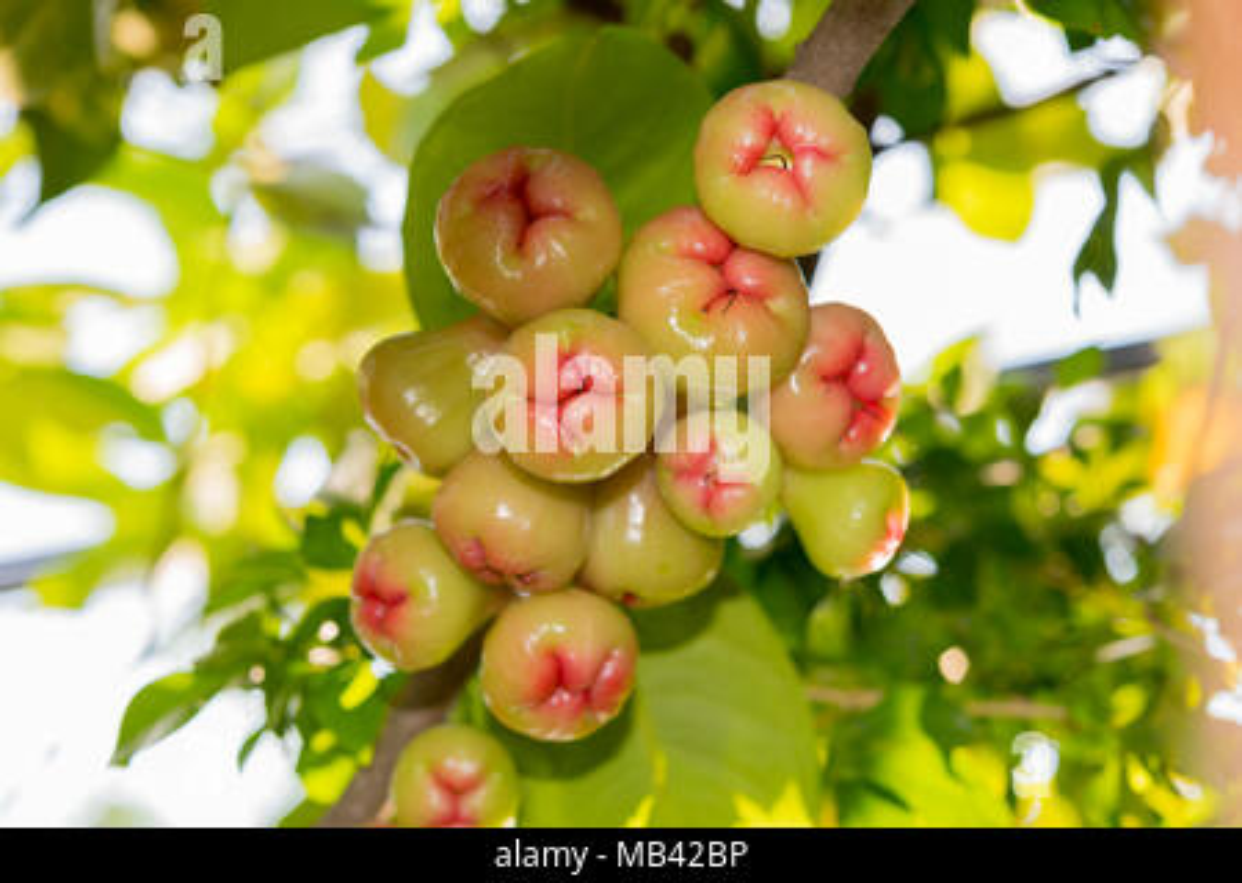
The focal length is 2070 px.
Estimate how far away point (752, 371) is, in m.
0.525
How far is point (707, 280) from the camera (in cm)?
51.2
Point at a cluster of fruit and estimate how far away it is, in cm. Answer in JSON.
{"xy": [619, 429], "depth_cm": 51.3}
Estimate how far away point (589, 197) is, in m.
0.526
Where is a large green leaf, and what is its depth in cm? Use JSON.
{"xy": [688, 732], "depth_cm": 62.5}
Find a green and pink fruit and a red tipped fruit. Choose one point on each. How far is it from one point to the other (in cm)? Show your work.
Green and pink fruit: at (713, 302), depth ≈ 51.4 cm
Red tipped fruit: at (528, 233), depth ≈ 52.2 cm
Difference in the image plane ≈ 5.0 cm
Depth difference = 52.2 − 51.4 = 0.8 cm
Straight-line distance = √(difference in the image plane² + depth difference²) = √(5.0² + 0.8²) = 5.1 cm
